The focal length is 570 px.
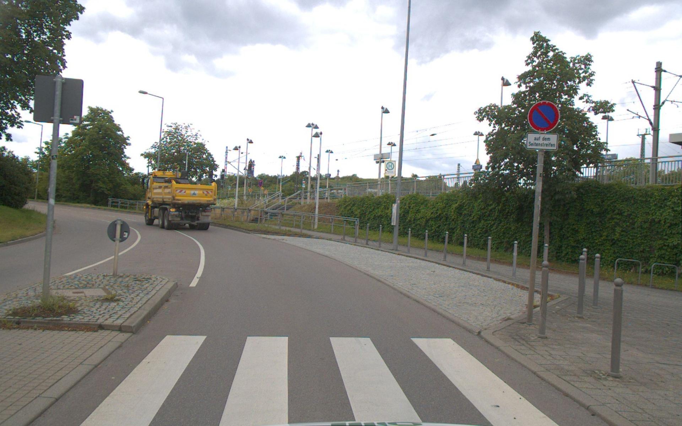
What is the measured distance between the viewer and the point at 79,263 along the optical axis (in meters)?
14.6

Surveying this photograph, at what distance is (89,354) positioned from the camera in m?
5.97

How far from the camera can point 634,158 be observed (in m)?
23.8

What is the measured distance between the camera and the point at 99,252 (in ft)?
59.7

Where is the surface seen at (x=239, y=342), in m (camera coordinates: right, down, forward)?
(-1.25, 1.48, 6.67)

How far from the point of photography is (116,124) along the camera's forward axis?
69878 mm

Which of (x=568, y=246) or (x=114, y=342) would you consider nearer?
(x=114, y=342)

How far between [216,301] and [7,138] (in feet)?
91.3

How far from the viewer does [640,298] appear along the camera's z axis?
41.1 ft

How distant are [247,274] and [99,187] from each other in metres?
60.9

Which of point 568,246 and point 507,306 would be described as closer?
point 507,306

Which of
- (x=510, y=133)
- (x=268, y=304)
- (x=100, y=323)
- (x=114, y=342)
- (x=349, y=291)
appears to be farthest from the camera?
(x=510, y=133)

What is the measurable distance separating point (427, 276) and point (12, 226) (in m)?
21.1

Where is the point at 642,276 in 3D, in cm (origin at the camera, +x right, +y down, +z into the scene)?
(1102, 237, 2136)

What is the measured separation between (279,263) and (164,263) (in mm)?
3071

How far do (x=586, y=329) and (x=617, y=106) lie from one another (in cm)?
1835

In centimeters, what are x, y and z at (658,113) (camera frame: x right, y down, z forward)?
(1758, -518, 3234)

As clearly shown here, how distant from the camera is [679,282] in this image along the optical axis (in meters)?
19.1

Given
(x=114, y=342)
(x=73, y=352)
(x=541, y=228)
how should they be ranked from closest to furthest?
(x=73, y=352), (x=114, y=342), (x=541, y=228)

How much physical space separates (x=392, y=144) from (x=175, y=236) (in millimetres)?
40546

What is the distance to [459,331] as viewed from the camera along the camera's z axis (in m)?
7.40

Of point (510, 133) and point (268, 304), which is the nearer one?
point (268, 304)

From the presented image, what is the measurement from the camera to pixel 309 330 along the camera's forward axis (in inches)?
289
